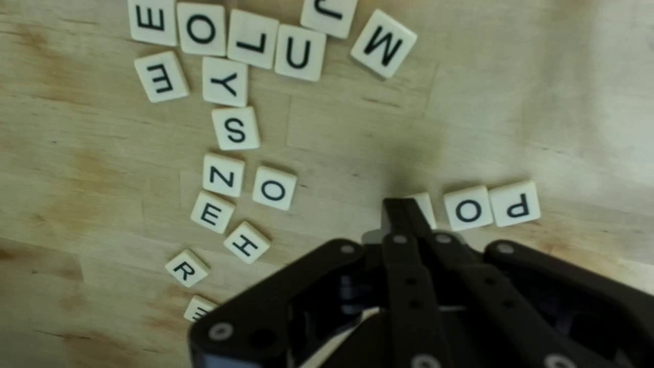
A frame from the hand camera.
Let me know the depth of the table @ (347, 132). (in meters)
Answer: Approximately 0.163 m.
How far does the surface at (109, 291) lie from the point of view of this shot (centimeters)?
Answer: Approximately 23.0 cm.
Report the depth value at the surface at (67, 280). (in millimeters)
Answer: Approximately 231 mm.
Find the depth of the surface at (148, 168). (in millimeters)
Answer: Approximately 185 mm.
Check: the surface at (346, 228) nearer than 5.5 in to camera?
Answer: No.
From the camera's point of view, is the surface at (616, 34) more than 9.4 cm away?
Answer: Yes.
